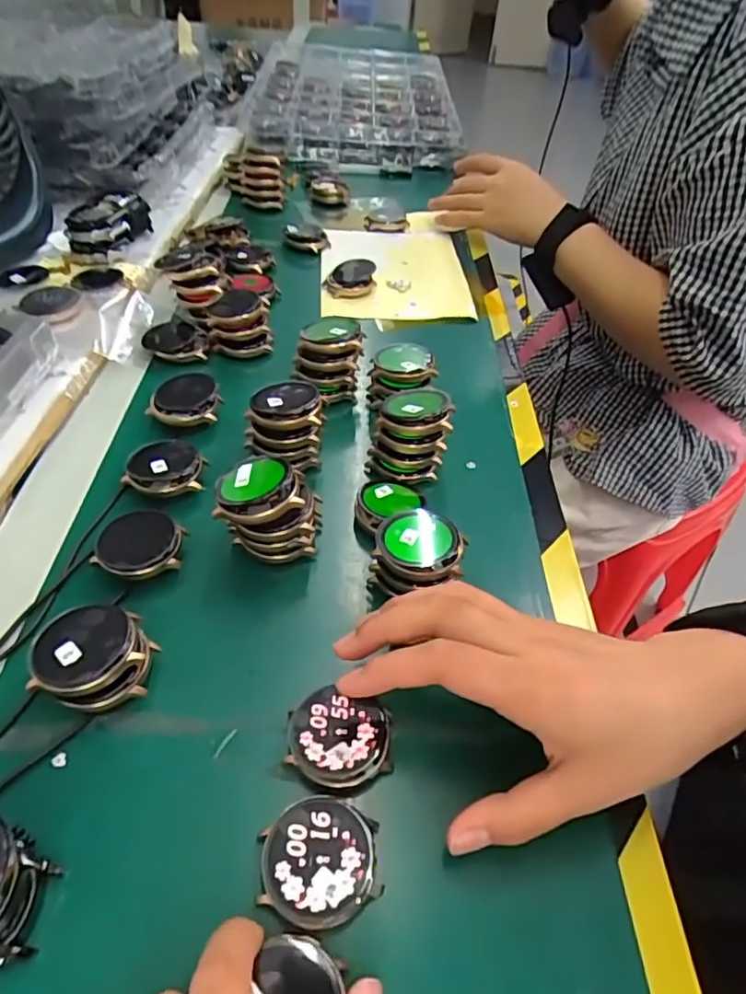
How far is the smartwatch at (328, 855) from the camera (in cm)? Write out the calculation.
Endpoints: (319, 795), (319, 932)
Physical span: about 5.5 cm
Span in pixels = 932 - 795 = 137 px
Focal length: about 580 px
Distance from the camera = focal length * physical span / span in pixels = 580 * 5.5 / 137 = 23.3 cm
